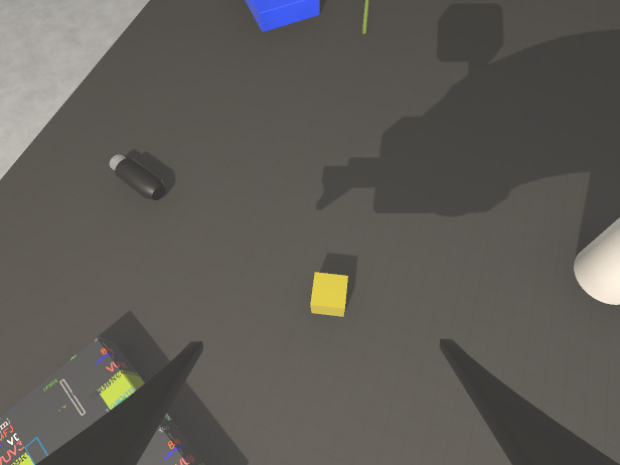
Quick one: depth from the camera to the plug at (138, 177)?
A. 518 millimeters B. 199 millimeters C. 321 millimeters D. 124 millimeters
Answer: C
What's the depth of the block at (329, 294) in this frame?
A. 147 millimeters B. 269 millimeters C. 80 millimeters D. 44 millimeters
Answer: B
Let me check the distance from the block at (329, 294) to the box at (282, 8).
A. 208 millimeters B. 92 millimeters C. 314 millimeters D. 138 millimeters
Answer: C
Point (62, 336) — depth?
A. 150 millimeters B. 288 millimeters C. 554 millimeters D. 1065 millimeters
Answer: B
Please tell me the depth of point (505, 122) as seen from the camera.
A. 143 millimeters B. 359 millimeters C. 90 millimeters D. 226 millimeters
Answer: B
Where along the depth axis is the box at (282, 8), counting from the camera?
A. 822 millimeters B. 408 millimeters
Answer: B
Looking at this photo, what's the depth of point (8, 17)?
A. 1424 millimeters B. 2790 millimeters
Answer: A
